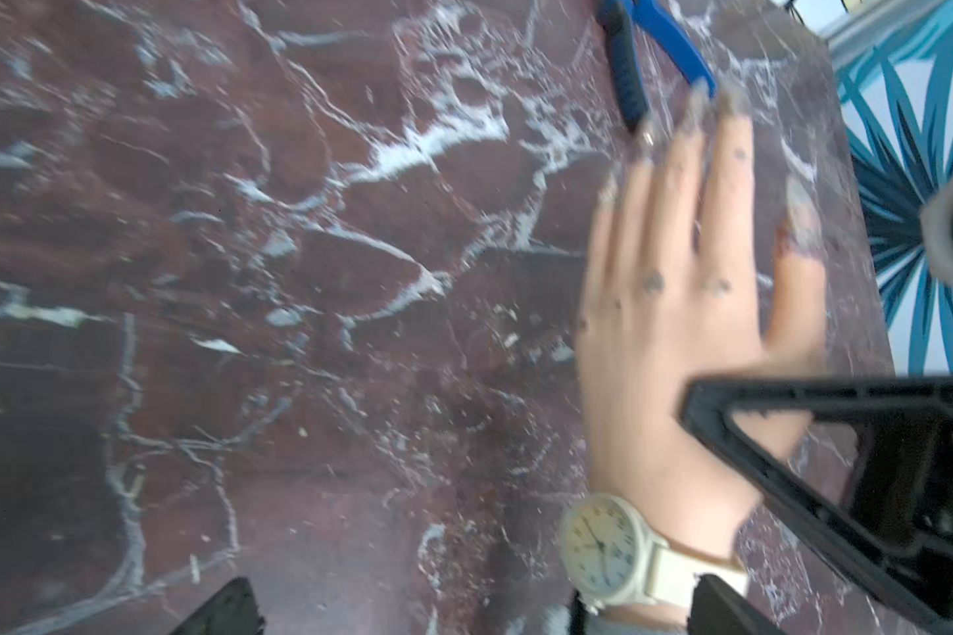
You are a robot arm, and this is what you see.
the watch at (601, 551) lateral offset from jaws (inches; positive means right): +1.9
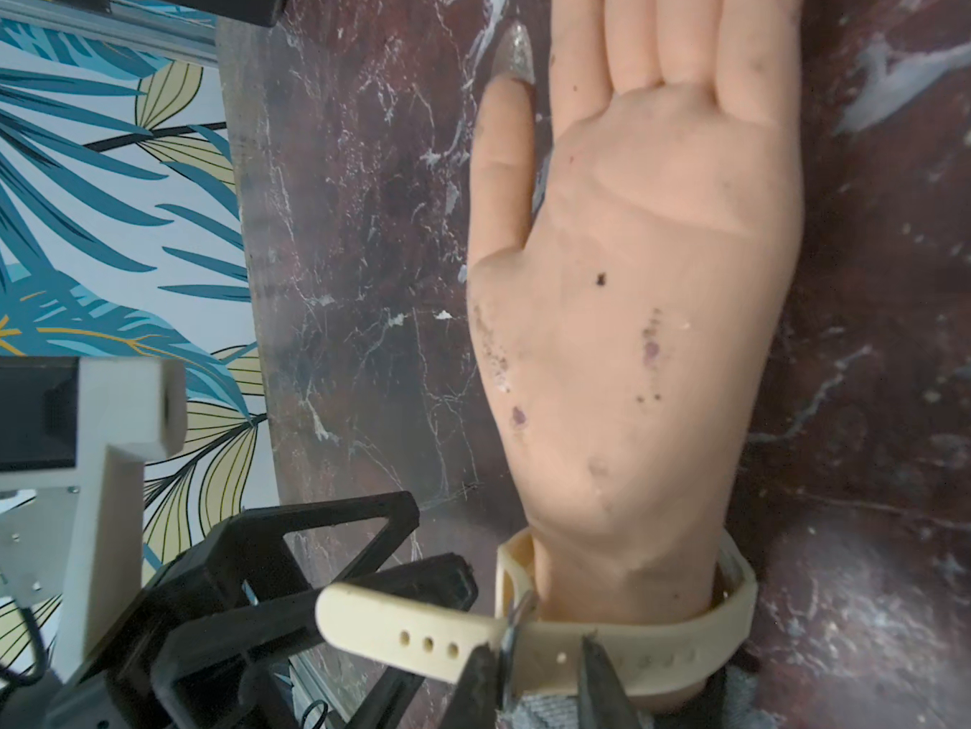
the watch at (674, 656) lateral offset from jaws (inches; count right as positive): +1.1
